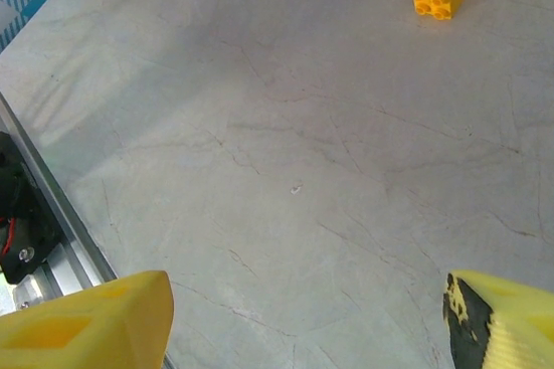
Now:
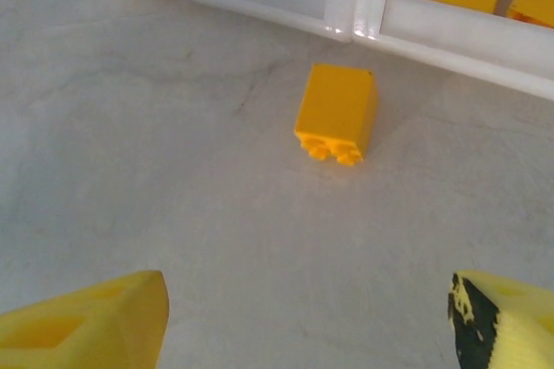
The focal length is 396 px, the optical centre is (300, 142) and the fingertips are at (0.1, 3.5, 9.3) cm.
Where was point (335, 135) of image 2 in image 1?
out of view
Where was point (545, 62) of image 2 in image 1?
out of view
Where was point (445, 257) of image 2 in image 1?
[490, 80]
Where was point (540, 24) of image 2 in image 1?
out of view
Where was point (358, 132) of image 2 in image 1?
out of view
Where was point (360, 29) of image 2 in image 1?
out of view
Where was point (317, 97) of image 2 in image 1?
out of view
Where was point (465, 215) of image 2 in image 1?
[511, 58]
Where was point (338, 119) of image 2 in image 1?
out of view
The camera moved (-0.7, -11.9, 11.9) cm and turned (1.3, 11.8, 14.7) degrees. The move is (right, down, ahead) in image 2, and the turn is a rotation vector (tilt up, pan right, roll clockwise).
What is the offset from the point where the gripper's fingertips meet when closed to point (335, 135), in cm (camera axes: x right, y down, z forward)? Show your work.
Same point in image 1: out of view, so can't triangulate
Depth ≈ 18.9 cm
Right of the camera = (x − centre x) × depth ÷ focal length = (335 − 300) × 18.9 ÷ 396 = 1.7 cm
Down from the camera = (y − centre y) × depth ÷ focal length = (135 − 142) × 18.9 ÷ 396 = -0.3 cm
Offset = (right, down, depth) − fingertips = (1.7, -0.3, 18.9) − (0.1, 3.5, 9.3) = (1.6, -3.8, 9.6) cm
Is that point where the fingertips would close? no
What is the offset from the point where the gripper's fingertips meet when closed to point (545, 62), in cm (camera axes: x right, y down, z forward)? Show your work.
Same point in image 1: out of view, so can't triangulate
Depth ≈ 16.6 cm
Right of the camera = (x − centre x) × depth ÷ focal length = (545 − 300) × 16.6 ÷ 396 = 10.3 cm
Down from the camera = (y − centre y) × depth ÷ focal length = (62 − 142) × 16.6 ÷ 396 = -3.4 cm
Offset = (right, down, depth) − fingertips = (10.3, -3.4, 16.6) − (0.1, 3.5, 9.3) = (10.2, -6.9, 7.3) cm
Is that point where the fingertips would close? no
